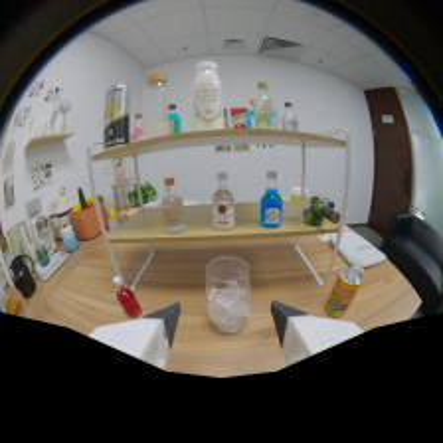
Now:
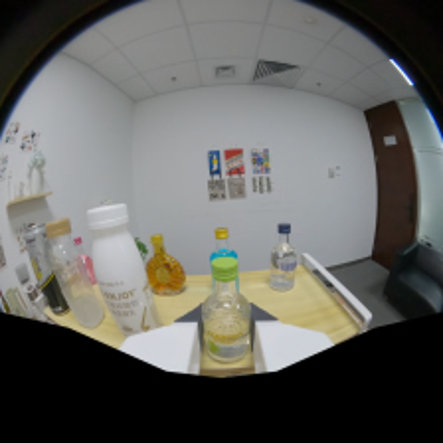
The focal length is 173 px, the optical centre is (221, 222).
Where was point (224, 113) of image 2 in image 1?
[231, 78]
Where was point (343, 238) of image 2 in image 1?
[340, 200]
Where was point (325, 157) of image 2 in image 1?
[324, 123]
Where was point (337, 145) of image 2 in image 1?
[336, 114]
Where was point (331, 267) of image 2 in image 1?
hidden
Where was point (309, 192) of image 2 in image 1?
[309, 152]
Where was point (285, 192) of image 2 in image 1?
[286, 149]
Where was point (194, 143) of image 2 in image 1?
hidden
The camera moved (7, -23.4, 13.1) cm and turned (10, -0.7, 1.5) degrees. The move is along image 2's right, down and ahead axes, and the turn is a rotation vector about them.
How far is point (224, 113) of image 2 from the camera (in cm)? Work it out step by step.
Same point in image 1: (231, 78)
Lens distortion: too large to triangulate
Depth ≈ 172.7 cm
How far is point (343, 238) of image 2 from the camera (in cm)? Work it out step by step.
Same point in image 1: (340, 200)
Lens distortion: too large to triangulate
Depth ≈ 200.8 cm
